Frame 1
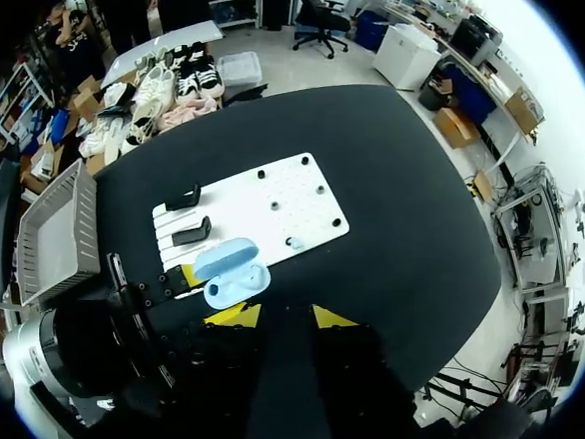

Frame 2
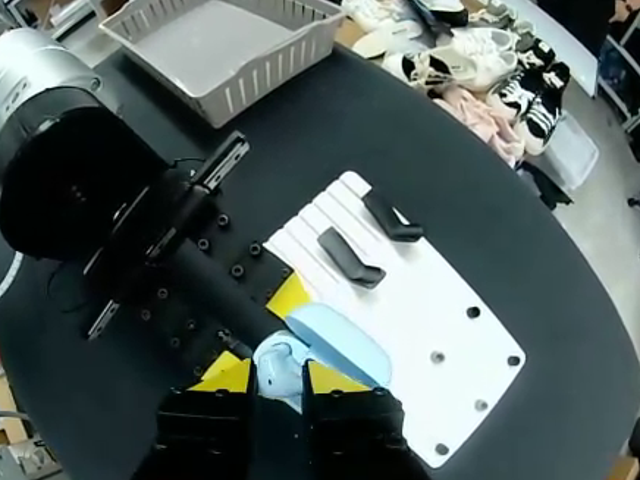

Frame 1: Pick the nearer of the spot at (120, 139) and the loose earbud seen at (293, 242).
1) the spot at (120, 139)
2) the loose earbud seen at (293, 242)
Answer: 2
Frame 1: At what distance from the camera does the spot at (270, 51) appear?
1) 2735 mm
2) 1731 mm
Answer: 2
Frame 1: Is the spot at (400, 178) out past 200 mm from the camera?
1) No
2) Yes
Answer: 2
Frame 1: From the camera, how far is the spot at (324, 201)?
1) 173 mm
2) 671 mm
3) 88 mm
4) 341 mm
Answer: 4
